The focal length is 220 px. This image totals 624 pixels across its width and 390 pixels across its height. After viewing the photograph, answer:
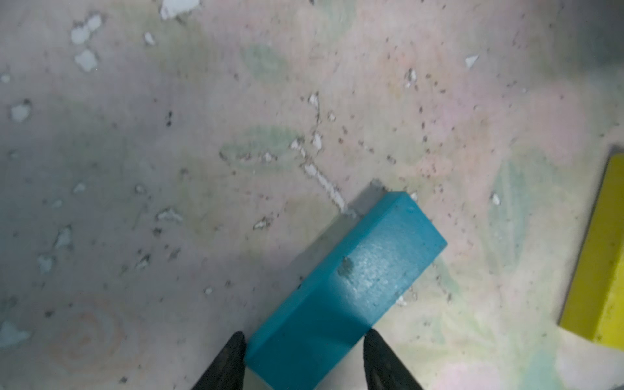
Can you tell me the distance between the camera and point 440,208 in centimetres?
10.3

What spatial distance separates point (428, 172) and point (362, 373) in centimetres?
9.4

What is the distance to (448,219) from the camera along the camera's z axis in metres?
0.104

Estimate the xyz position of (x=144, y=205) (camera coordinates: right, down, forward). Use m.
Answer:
(-0.063, -0.001, 0.087)

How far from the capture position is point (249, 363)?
0.275 feet

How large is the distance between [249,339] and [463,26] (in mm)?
161

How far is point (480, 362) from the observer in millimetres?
112

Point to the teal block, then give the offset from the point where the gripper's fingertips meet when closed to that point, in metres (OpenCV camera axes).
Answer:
[344, 290], offset (0.015, -0.021, -0.010)

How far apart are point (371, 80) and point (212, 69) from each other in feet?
0.217

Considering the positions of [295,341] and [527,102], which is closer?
[295,341]

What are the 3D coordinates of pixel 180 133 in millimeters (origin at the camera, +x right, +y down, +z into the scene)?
(-49, -28, 87)

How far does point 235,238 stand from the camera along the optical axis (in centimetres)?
9.2

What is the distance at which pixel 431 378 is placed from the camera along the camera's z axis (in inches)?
4.28

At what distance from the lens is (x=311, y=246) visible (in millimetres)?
96

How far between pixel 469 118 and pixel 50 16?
0.561ft

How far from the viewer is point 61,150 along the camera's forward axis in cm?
8.2

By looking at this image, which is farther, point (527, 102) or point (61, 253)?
point (527, 102)

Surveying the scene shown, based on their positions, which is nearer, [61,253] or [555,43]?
[61,253]
